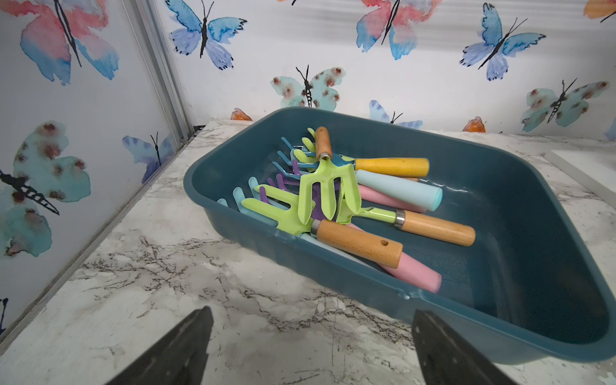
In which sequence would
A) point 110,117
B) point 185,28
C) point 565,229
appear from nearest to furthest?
point 565,229, point 110,117, point 185,28

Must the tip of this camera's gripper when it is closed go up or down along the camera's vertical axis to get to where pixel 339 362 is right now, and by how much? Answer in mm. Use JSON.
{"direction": "down", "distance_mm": 72}

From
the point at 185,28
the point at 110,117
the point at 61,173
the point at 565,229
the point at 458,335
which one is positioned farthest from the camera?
the point at 185,28

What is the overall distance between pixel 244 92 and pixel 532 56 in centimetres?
56.8

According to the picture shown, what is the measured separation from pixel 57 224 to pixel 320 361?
0.342m

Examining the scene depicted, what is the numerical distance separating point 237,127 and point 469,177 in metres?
0.423

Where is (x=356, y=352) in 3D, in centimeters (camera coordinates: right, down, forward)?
(3.6, 11.8, 17.4)

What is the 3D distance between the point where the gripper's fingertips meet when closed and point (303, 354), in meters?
0.102

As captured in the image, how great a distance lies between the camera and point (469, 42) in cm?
40.0

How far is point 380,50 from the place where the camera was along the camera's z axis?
0.409 metres

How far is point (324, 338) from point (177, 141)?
1.529 ft

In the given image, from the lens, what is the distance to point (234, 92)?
17.68 inches

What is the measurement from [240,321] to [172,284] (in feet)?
0.258

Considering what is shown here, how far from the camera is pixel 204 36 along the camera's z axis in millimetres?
389

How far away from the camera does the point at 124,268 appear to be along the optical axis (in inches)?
8.61

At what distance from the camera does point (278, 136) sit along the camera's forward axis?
0.346 metres

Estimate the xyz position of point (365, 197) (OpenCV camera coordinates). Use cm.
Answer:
(7.3, 0.2, 28.9)

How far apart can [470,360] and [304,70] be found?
464 mm

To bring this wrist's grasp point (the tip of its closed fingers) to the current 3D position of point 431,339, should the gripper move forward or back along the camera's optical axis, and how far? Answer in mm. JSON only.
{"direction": "back", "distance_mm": 17}

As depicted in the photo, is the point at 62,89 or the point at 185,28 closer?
the point at 62,89

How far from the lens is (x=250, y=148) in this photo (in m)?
0.301

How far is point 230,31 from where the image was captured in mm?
386

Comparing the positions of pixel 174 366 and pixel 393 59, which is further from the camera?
pixel 393 59

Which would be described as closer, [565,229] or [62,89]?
[565,229]

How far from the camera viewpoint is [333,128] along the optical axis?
350mm

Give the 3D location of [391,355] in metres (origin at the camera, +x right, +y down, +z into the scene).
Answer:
(0.065, 0.120, 0.174)

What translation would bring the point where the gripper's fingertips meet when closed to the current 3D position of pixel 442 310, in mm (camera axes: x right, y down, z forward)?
(82, 16, 39)
